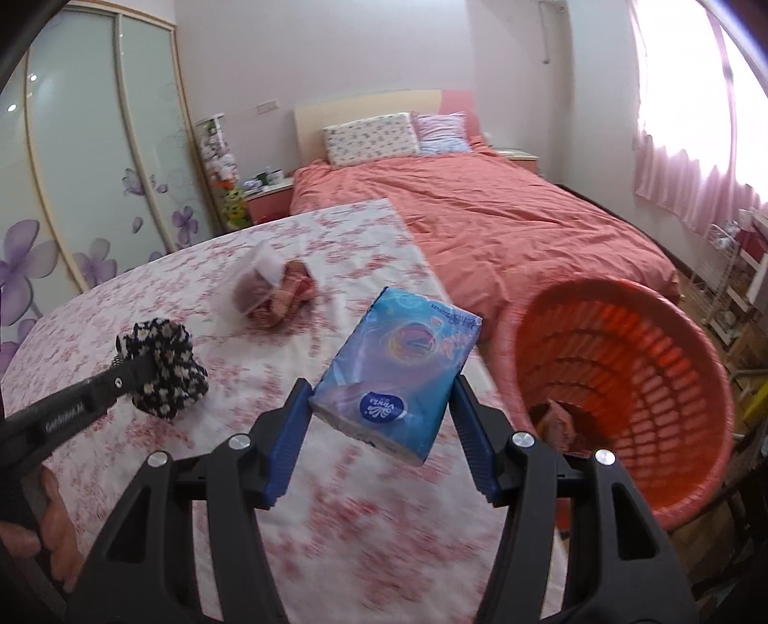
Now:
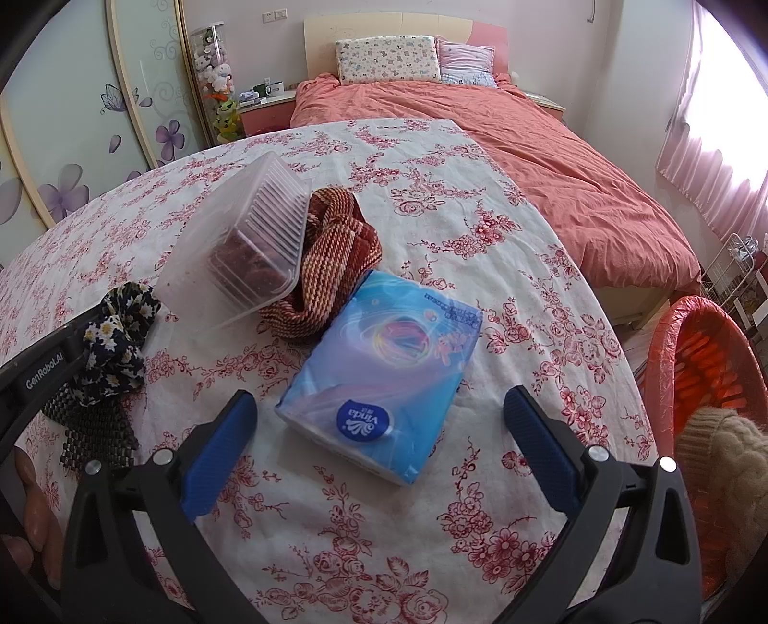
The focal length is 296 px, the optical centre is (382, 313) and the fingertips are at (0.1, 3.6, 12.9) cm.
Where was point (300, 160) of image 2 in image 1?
[280, 242]
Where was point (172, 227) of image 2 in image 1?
[205, 282]
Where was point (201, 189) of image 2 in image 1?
[222, 261]
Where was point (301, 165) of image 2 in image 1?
[280, 245]
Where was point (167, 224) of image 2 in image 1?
[201, 280]
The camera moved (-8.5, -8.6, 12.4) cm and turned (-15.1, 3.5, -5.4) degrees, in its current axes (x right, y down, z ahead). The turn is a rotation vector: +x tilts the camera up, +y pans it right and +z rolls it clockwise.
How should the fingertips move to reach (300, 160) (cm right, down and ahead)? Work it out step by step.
Same point in image 1: (280, 242)
Lens distortion: large, but it mostly cancels out here
Corrected for the turn = (280, 242) rotated by (15.1, -3.5, 5.4) degrees = (258, 137)
Disparity in x = 258 - 300 = -42 px
Pixels from centre = 258 - 382 = -124 px
Depth = (focal length * move right - pixels from centre * move ahead) / disparity = (296 * (-8.5) - (-124) * 12.4) / (-42) = (-2516 - (-1537.6)) / (-42) = -978.4 / (-42) = 23.3 cm
Right of the camera ≈ -7.4 cm
Down from the camera ≈ -13.8 cm
From the fingertips = (right, down, depth) - fingertips = (-7.4, -13.8, 23.3) - (0.1, 3.6, 12.9) = (-7.5, -17.4, 10.4) cm
Between the fingers? no
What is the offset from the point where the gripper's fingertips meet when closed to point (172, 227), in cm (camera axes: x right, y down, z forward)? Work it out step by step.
Same point in image 1: (205, 282)
Lens distortion: too large to triangulate
Depth ≈ 19.1 cm
Right of the camera ≈ -17.4 cm
Down from the camera ≈ -7.1 cm
From the fingertips = (right, down, depth) - fingertips = (-17.4, -7.1, 19.1) - (0.1, 3.6, 12.9) = (-17.5, -10.7, 6.2) cm
Between the fingers? no
